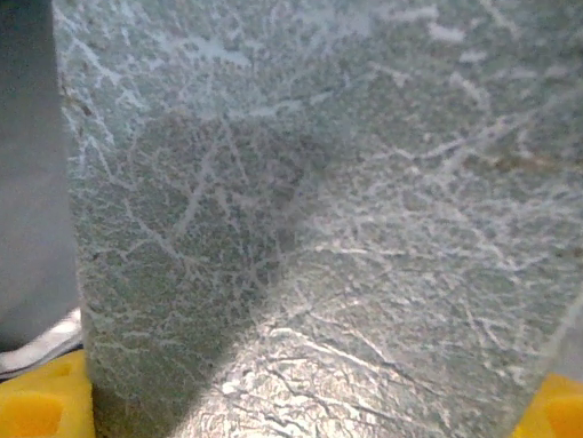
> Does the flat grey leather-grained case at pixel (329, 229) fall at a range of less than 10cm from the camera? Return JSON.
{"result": true}
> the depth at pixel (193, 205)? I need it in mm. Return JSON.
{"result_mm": 63}
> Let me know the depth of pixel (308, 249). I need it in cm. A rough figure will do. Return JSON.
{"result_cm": 6}
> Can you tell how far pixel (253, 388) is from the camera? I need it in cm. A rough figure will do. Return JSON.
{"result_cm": 7}
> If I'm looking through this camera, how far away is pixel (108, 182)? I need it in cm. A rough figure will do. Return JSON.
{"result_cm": 6}
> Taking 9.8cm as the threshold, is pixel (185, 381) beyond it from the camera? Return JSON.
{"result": false}
